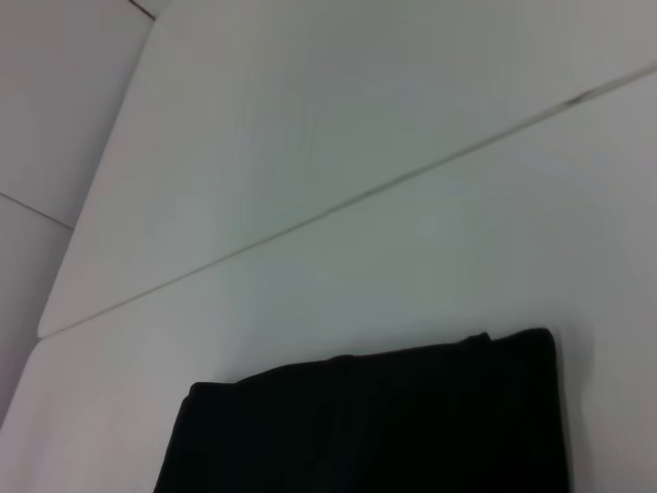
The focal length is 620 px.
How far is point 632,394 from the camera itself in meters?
0.24

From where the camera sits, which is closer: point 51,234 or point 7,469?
point 7,469

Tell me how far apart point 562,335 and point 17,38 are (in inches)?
35.05

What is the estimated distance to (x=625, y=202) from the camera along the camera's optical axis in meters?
0.28

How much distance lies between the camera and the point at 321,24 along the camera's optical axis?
58.9 centimetres

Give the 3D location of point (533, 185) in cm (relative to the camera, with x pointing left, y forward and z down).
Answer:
(-10.2, 32.2, -3.2)

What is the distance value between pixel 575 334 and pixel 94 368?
19.07 inches

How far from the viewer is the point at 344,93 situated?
1.644 ft

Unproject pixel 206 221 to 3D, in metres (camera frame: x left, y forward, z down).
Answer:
(0.118, 0.575, -0.025)

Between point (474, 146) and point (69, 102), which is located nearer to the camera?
point (474, 146)

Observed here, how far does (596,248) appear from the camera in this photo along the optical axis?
0.918ft

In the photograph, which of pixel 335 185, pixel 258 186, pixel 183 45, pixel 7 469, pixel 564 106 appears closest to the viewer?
pixel 564 106

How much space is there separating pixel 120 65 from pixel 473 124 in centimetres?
78.8

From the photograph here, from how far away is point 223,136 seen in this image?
25.08 inches

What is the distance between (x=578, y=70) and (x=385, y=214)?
0.14m

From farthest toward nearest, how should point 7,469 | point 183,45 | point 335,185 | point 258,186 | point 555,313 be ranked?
point 183,45 > point 7,469 > point 258,186 > point 335,185 > point 555,313

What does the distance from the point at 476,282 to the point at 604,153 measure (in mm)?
86

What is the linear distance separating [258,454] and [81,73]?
31.01 inches

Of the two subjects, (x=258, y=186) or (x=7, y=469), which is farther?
(x=7, y=469)

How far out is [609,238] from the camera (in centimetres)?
27.8

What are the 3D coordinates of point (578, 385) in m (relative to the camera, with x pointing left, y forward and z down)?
(-0.100, 0.258, 0.056)

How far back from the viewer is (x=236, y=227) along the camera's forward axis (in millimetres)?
529

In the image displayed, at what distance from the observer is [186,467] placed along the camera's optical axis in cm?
39.7
